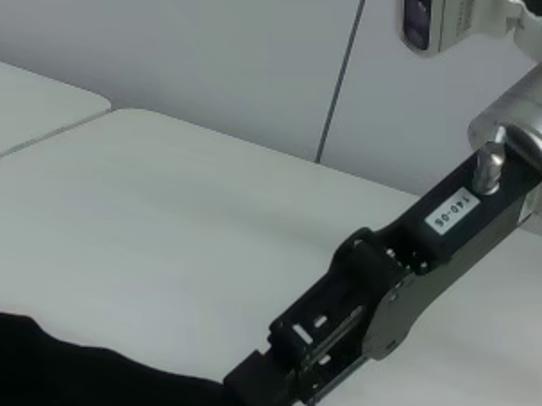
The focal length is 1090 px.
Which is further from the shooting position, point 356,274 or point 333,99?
point 333,99

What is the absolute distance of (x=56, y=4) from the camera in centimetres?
89.7

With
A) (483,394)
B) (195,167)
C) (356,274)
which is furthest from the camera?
(195,167)

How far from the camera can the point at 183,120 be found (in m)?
0.889

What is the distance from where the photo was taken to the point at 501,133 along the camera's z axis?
452mm

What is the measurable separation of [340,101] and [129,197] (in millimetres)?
239

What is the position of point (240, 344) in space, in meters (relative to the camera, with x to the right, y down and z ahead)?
(-0.015, 0.069, 0.537)

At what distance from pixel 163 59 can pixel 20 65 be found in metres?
0.131

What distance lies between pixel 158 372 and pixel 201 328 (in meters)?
0.072

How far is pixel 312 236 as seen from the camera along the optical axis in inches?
27.71

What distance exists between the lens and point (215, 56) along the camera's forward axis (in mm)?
878

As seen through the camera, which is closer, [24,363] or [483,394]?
[24,363]

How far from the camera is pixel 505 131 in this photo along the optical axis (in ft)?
1.485

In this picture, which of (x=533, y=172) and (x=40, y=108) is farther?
(x=40, y=108)

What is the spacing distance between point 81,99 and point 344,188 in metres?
0.225

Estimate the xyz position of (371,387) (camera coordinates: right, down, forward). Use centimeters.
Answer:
(4.7, 8.8, 53.3)

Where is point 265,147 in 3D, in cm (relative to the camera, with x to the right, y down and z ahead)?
(-0.4, -4.5, 87.7)

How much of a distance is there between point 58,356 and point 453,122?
46.5 cm

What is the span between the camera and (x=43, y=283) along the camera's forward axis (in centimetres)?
54.3

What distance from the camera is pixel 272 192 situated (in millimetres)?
769

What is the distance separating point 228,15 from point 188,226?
257 mm

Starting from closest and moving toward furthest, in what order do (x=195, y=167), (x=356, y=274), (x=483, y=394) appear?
(x=356, y=274) < (x=483, y=394) < (x=195, y=167)

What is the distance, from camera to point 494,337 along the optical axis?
2.056 feet
